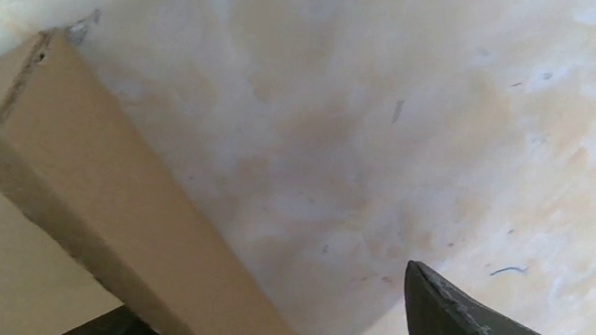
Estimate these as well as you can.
Does the plain brown corrugated cardboard box at pixel (12, 191) appear on the right-hand side relative to the gripper? (yes/no)
=> No
